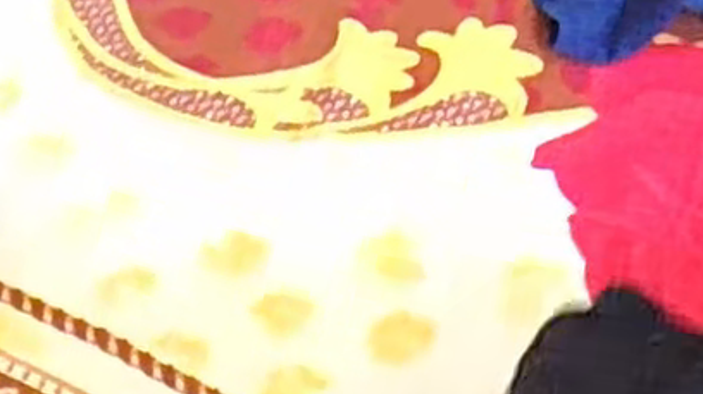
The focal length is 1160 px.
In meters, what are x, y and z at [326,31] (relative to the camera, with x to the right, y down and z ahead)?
(-0.019, -0.128, 0.896)

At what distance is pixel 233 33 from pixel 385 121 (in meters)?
0.149

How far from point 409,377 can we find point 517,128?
8.79 inches

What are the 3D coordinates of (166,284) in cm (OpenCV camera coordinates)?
(-11.5, 5.5, 71.9)

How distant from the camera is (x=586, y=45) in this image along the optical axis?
2.910 feet

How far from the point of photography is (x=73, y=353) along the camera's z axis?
0.687 meters

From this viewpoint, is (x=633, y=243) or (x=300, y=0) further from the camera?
(x=300, y=0)

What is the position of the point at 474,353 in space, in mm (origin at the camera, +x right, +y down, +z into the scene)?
(73, 93, 708)

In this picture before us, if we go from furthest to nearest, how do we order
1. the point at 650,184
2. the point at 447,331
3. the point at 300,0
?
the point at 300,0 → the point at 650,184 → the point at 447,331

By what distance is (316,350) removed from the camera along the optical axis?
27.84 inches

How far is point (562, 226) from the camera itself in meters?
0.771

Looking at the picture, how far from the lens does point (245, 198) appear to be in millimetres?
763

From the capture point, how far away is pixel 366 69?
865 mm

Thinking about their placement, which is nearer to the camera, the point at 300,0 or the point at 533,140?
the point at 533,140

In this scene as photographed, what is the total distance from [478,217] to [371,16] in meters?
0.212

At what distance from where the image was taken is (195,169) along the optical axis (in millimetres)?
776

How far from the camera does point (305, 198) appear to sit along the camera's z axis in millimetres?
771

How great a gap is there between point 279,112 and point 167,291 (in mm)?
179

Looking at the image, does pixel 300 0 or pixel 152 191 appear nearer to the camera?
pixel 152 191

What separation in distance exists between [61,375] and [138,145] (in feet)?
0.585

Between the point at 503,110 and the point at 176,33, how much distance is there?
25.7 cm

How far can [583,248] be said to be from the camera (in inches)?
30.09

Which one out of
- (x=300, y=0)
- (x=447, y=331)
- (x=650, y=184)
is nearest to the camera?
(x=447, y=331)
